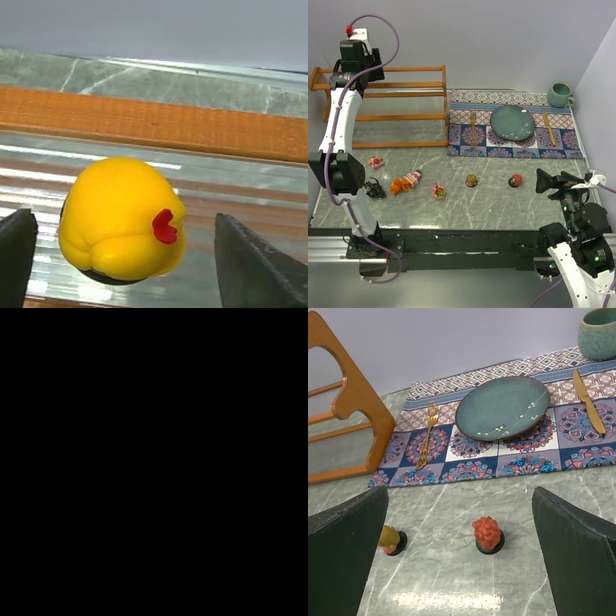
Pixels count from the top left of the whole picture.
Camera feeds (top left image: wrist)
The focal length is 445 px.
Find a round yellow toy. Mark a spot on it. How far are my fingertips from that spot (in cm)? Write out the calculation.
Where the fingertips would meet: pixel (124, 222), depth: about 14.9 cm
Round yellow toy: pixel (119, 234), depth: about 11.5 cm
Ahead = object depth - fingertip depth = 11.5 - 14.9 = -3.4 cm
Right of the fingertips: about 0.0 cm
Down from the fingertips: about -0.1 cm
Distance = sqrt(ahead^2 + right^2 + down^2) = sqrt((-3.4)^2 + 0.0^2 + (-0.1)^2) = 3.4 cm
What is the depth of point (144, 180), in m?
0.124
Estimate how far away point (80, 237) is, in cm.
12.1
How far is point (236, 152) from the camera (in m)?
0.183
